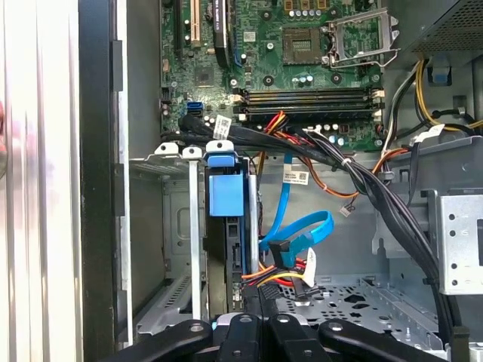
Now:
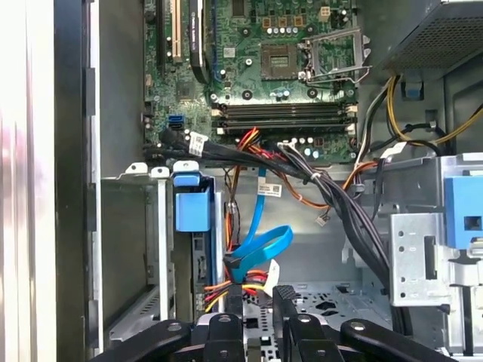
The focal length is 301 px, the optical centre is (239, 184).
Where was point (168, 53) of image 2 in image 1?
[186, 37]
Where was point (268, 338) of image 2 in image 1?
hidden
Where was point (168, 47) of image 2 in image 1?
[186, 31]
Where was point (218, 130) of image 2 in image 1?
[240, 116]
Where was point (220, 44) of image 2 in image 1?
[240, 28]
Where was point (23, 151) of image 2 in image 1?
[33, 140]
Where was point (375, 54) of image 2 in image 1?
[404, 36]
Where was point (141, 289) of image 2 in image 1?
[160, 283]
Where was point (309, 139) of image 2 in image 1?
[334, 126]
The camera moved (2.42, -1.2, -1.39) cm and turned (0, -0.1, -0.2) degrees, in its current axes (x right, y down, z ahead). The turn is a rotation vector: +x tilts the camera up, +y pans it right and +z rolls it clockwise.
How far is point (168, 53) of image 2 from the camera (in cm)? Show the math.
Same point in image 1: (186, 37)
Lens distortion: small
Without the rotation = (186, 37) rotated by (0, 0.1, 0.2) degrees = (187, 37)
Disparity in x = 187 - 168 = 19 px
Pixels from centre = 187 - 239 = -52 px
Depth = (focal length * move right - pixels from centre * move ahead) / disparity = (301 * 2.42 - (-52) * (-1.39)) / 19 = (728.42 - 72.28) / 19 = 656.14 / 19 = 34.5 cm
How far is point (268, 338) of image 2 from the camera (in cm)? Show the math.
Same point in image 1: hidden, so can't triangulate
Depth: about 21.6 cm
